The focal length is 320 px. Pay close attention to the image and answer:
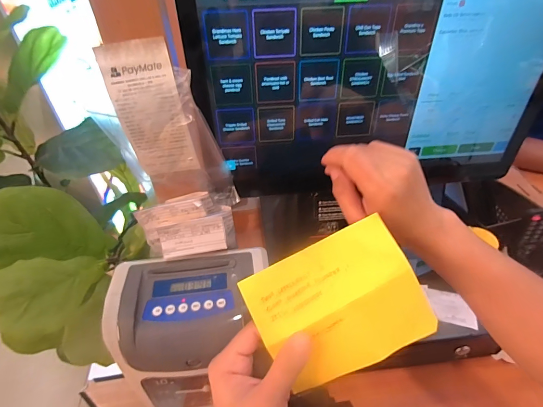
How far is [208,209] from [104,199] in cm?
56.8

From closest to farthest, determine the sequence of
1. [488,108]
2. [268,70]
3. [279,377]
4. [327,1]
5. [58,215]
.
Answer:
[279,377] < [327,1] < [268,70] < [488,108] < [58,215]

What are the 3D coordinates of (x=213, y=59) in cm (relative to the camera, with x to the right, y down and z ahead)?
(-5.3, -13.3, 29.6)

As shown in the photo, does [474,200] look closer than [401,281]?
No

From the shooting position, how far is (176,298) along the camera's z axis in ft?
1.168

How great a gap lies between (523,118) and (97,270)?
0.540 metres

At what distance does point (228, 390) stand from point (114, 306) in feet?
0.587

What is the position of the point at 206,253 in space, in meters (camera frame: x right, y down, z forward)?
(-0.080, 0.062, 0.393)

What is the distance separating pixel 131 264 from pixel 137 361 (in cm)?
10.7

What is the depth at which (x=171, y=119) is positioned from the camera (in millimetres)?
287

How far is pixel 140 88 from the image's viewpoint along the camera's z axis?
26.8 centimetres

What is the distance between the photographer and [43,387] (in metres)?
1.476

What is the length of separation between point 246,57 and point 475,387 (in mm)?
535

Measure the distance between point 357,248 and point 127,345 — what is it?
0.259 meters

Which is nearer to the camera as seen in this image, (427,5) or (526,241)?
(427,5)

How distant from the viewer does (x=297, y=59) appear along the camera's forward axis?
0.985 feet

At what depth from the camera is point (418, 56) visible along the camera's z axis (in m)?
0.312

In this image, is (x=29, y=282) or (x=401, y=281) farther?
(x=29, y=282)

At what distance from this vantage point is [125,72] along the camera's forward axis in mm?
262

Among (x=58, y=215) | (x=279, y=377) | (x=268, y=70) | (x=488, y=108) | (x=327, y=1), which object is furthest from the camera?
(x=58, y=215)

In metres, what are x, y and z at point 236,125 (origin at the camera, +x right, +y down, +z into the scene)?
(-0.037, -0.082, 0.336)

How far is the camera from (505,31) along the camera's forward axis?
0.989ft

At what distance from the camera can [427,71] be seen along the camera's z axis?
1.046 ft
